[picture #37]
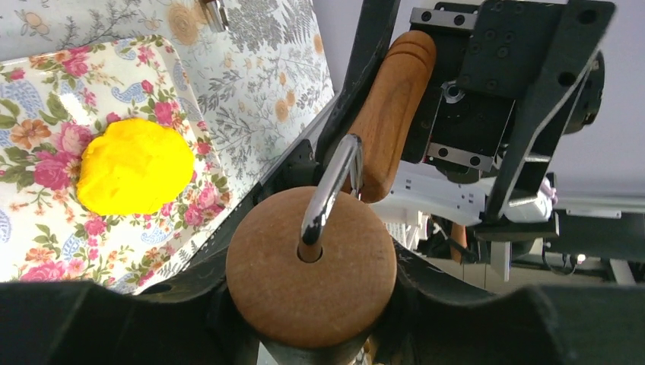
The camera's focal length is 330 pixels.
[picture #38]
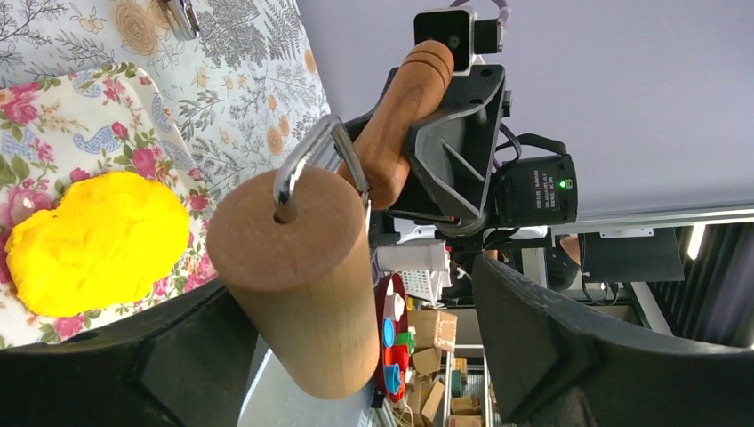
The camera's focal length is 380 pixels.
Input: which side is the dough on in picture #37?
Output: Left.
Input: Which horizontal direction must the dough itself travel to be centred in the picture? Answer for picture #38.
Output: Right.
